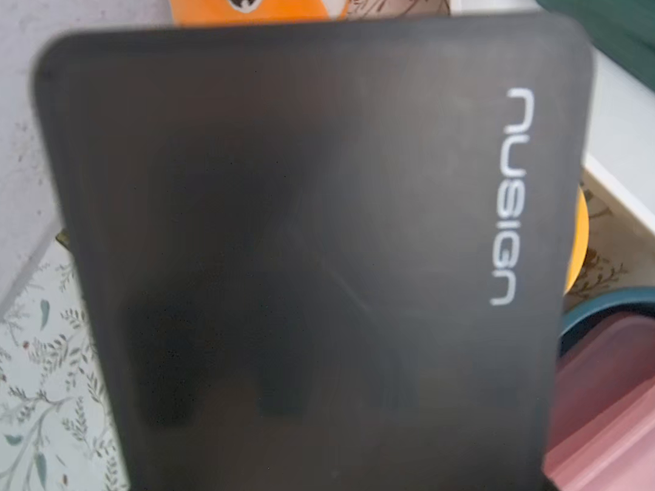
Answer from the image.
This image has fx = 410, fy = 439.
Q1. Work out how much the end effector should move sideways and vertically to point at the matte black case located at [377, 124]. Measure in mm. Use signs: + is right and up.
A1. +3, +77

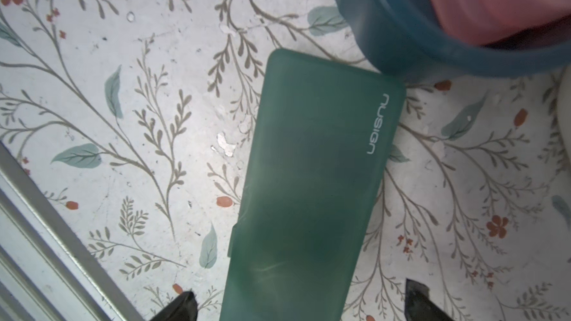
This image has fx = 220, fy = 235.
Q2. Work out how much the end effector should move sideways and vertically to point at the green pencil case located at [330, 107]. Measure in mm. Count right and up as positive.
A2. +13, +71

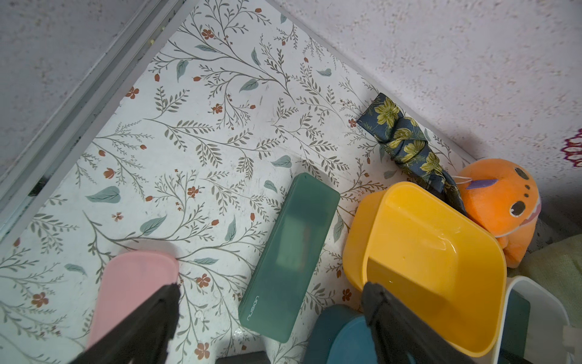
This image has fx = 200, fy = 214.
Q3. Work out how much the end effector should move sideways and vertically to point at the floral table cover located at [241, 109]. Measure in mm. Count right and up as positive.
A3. -52, +41

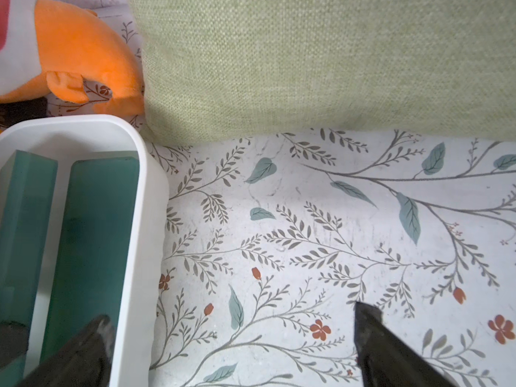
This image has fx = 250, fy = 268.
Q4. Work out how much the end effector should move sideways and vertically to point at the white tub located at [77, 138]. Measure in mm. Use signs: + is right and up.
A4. -138, +27

